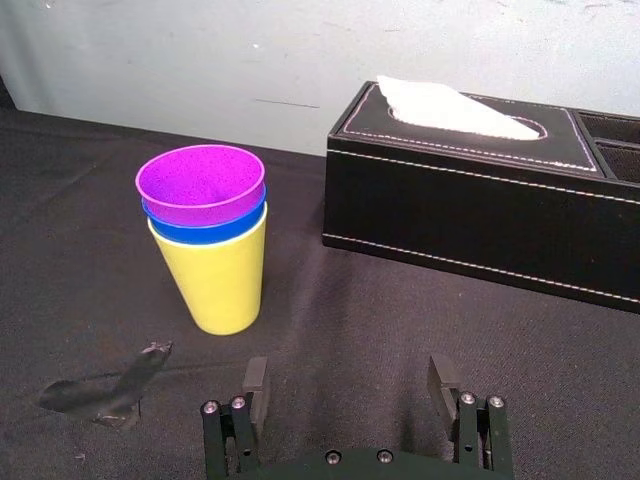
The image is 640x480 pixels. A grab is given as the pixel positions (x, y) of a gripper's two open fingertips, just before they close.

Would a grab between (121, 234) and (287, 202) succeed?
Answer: Yes

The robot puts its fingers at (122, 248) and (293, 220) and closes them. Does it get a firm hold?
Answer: Yes

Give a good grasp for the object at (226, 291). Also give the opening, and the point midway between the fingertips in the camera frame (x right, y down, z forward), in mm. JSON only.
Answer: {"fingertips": [[127, 232], [284, 207]], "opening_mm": 84, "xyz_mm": [-62, -15, 214]}

